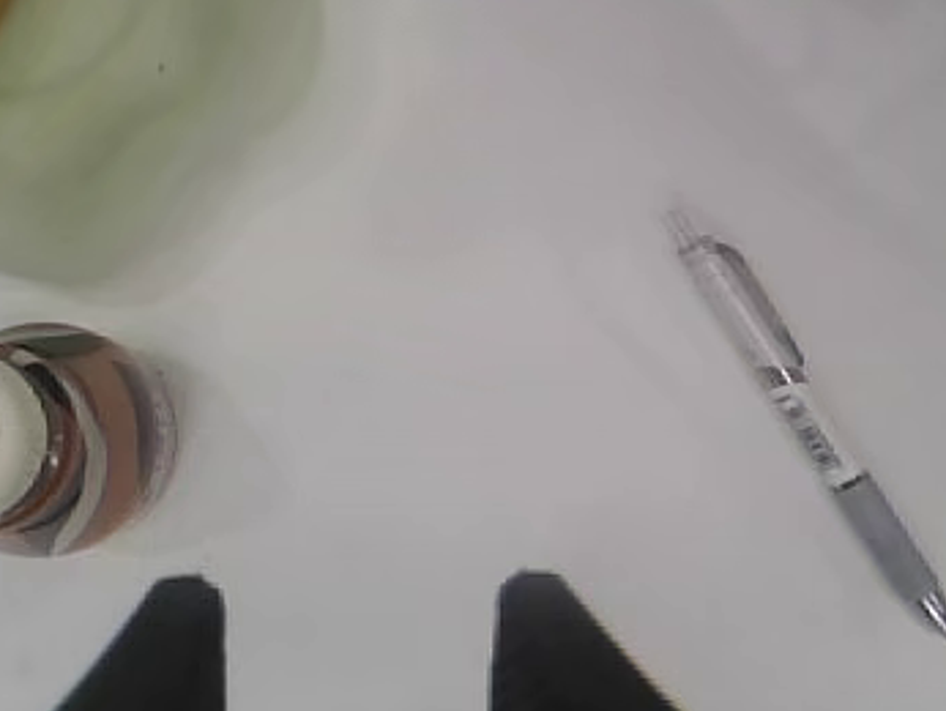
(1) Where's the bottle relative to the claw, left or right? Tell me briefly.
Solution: Pretty sure it's left.
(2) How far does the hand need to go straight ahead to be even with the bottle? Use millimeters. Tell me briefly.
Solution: The bottle is 118 millimeters ahead.
